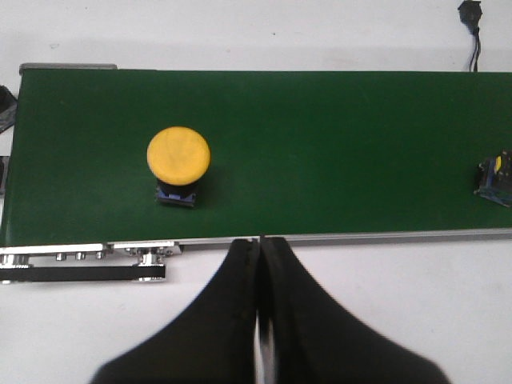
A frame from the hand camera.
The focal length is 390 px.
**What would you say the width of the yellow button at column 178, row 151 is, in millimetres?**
40 millimetres

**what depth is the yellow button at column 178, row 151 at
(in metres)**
0.256 metres

